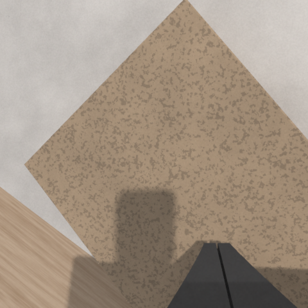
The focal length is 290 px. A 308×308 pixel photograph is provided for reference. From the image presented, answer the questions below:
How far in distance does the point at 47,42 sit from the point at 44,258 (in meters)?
0.152

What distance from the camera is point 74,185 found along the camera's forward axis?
0.560 ft

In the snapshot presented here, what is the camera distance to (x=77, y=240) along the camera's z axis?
0.675 feet

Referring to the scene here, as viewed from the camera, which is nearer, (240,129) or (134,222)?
(240,129)

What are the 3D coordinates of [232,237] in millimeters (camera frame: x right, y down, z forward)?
(40, 42, 144)

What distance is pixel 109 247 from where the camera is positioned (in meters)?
0.168

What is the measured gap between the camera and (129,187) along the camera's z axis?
0.160 meters

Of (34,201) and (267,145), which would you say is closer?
(267,145)

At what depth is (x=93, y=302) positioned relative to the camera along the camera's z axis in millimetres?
209

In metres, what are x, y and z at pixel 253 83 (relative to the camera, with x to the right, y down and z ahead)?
(0.046, -0.033, 0.133)

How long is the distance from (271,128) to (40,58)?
0.155m

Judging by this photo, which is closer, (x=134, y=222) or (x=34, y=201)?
(x=134, y=222)

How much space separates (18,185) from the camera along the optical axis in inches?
8.52

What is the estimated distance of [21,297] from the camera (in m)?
0.230

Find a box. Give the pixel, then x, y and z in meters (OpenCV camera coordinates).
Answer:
(204,178), at (0.026, 0.013, 0.145)

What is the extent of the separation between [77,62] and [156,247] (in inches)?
4.93

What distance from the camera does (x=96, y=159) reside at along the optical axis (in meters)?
0.164

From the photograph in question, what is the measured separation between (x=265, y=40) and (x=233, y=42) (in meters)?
0.017
